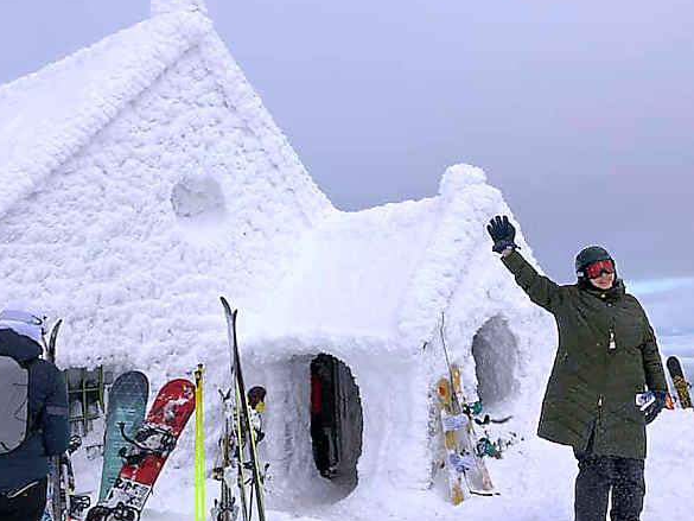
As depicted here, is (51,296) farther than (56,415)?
Yes

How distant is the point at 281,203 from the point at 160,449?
4938 millimetres

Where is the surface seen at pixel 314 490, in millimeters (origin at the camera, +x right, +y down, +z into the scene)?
(-432, 3129, 8711)

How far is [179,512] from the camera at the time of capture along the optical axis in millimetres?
6223

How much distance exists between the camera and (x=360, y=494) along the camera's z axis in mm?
6999

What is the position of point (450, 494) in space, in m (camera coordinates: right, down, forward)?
(1.10, 2.49, 6.73)

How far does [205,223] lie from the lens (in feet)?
30.2

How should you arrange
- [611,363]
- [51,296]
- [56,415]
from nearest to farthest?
1. [56,415]
2. [611,363]
3. [51,296]

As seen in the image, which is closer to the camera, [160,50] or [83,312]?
[83,312]

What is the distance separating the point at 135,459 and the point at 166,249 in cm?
306

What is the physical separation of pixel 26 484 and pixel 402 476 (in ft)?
14.2

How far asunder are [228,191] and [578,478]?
6.35 meters

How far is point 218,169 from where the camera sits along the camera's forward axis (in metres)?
9.15

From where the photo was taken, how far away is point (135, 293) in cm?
757

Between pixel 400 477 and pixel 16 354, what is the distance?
14.8 feet

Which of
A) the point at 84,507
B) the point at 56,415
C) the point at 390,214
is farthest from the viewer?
the point at 390,214

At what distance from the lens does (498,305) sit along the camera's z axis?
28.8ft

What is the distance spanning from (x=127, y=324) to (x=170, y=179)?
1.99 meters

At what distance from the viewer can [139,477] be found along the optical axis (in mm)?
5474

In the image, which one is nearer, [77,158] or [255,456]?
[255,456]

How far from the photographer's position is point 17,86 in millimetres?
11560

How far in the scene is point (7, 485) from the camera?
133 inches

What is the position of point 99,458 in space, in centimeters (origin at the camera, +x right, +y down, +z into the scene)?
(-267, 214, 708)
